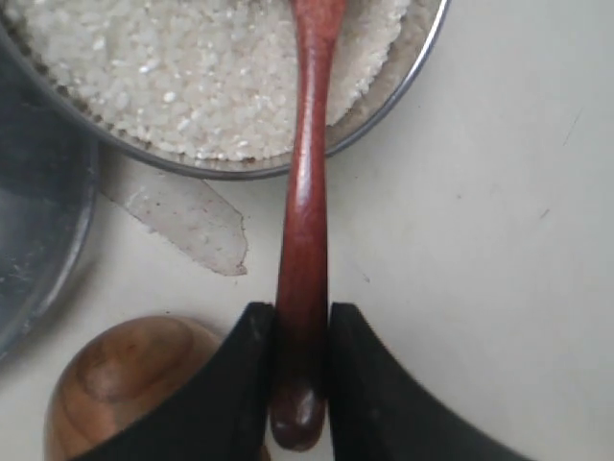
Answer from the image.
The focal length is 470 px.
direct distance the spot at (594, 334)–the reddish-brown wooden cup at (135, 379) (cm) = 39
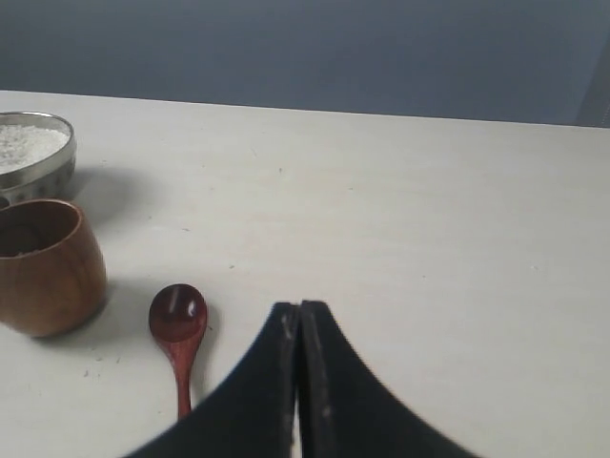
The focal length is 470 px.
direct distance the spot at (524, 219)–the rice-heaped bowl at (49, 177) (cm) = 45
